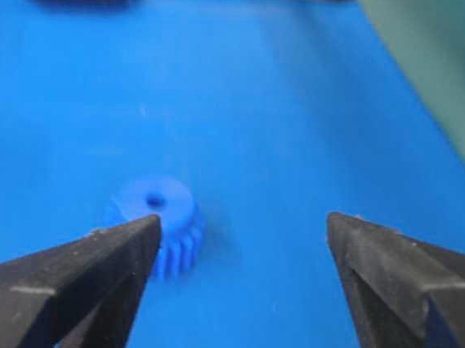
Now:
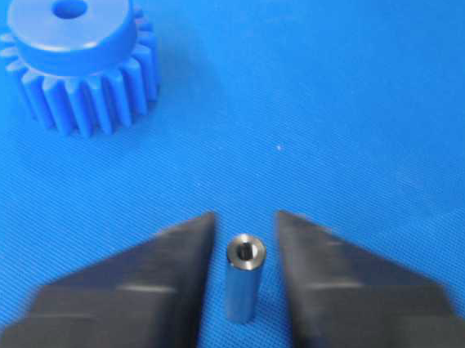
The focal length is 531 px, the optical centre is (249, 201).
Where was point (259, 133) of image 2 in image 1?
[262, 299]
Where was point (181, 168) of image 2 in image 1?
[206, 316]
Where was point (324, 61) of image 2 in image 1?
[315, 254]
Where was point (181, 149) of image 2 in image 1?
[208, 302]
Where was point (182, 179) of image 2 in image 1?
[206, 323]
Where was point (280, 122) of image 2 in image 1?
[278, 294]
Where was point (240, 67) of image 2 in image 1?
[257, 249]
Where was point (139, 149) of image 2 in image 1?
[180, 297]
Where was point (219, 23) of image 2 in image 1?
[247, 213]
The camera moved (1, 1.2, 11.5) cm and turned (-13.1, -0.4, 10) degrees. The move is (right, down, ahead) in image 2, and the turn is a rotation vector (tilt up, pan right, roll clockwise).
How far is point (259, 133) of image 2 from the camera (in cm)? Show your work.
In image 1: (262, 299)
Lens distortion: small
Corrected for the turn = (262, 299) rotated by (13.1, 0.4, -10) degrees = (272, 173)
Disparity in y = 173 - 133 = 40 px
Pixels from centre = 173 - 201 = -28 px
Depth = (focal length * move down - pixels from centre * move ahead) / disparity = (531 * 1.2 - (-28) * 11.5) / 40 = (637.2 - (-322)) / 40 = 959.2 / 40 = 24.0 cm
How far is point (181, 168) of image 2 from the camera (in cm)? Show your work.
In image 1: (206, 316)
Lens distortion: small
Corrected for the turn = (206, 316) rotated by (13.1, 0.4, -10) degrees = (220, 199)
Disparity in x = 220 - 181 = 39 px
Pixels from centre = 220 - 249 = -29 px
Depth = (focal length * move right - pixels from centre * move ahead) / disparity = (531 * 1 - (-29) * 11.5) / 39 = (531 - (-333.5)) / 39 = 864.5 / 39 = 22.2 cm
